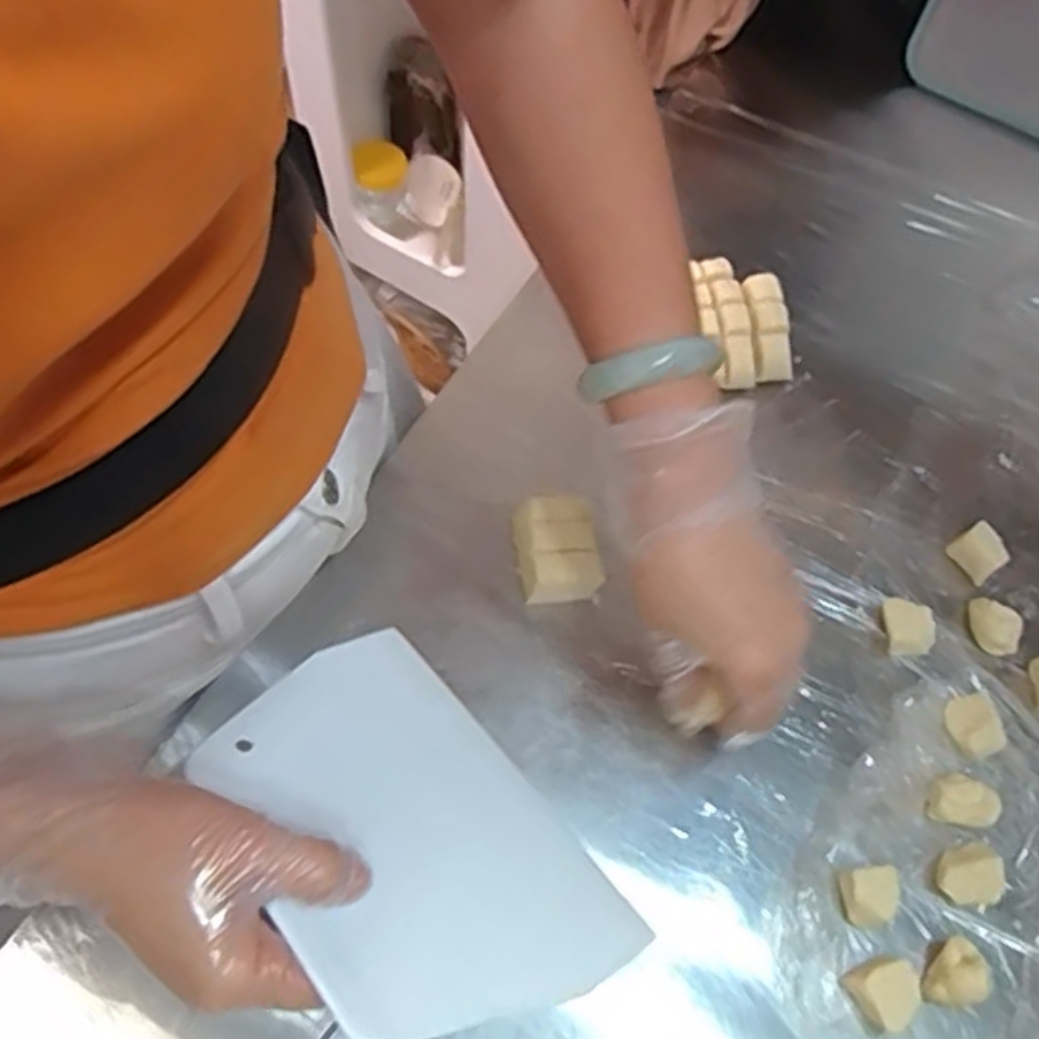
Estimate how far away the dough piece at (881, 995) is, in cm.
42.6
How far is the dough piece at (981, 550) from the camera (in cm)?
54.2
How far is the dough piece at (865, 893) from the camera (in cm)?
44.3
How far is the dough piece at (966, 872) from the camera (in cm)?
44.9
